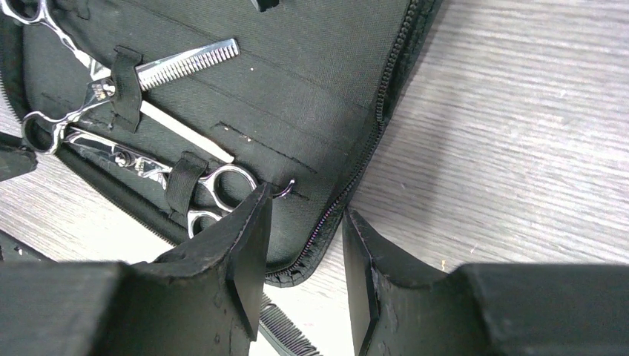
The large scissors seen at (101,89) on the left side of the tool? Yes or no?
yes
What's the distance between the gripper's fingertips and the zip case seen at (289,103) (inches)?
2.0 inches
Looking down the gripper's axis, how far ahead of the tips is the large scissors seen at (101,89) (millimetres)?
68 millimetres
